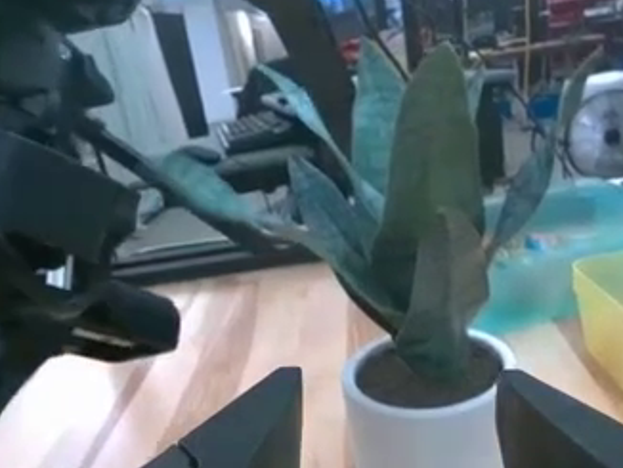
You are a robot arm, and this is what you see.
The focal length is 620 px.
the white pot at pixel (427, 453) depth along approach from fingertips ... 15.7 centimetres
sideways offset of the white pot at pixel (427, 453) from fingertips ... Right by 3.0 centimetres
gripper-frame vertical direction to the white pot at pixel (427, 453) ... Down
